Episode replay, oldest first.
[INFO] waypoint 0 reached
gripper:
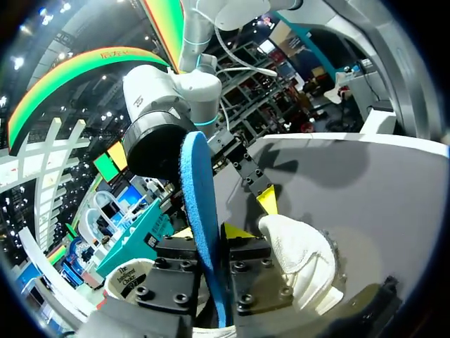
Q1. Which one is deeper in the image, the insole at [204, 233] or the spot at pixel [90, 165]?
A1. the spot at pixel [90, 165]

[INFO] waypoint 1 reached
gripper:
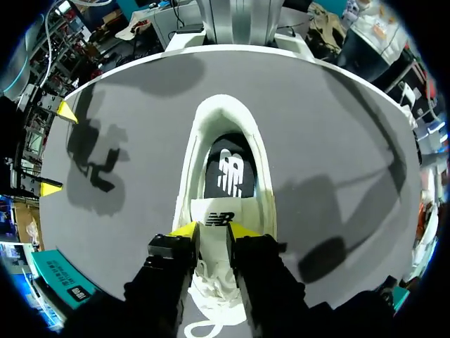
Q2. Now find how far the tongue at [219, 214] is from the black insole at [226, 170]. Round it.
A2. roughly 6 cm

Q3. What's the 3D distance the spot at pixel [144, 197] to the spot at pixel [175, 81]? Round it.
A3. roughly 23 cm

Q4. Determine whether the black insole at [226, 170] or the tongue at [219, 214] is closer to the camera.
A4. the tongue

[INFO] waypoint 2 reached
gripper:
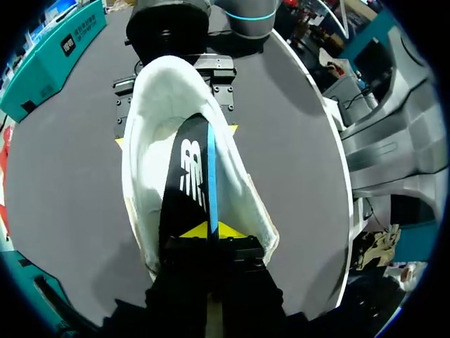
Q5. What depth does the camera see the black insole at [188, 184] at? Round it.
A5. roughly 11 cm

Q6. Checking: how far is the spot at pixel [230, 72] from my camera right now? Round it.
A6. roughly 13 cm

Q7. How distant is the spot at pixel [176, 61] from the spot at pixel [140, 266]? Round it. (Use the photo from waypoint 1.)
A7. roughly 44 cm

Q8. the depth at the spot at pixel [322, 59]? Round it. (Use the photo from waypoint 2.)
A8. roughly 119 cm

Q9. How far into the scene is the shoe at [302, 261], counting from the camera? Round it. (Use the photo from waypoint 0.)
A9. roughly 7 cm

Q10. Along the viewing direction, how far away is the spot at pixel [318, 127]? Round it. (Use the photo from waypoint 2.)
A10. roughly 25 cm

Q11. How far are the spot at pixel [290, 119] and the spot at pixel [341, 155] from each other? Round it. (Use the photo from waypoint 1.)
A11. roughly 12 cm

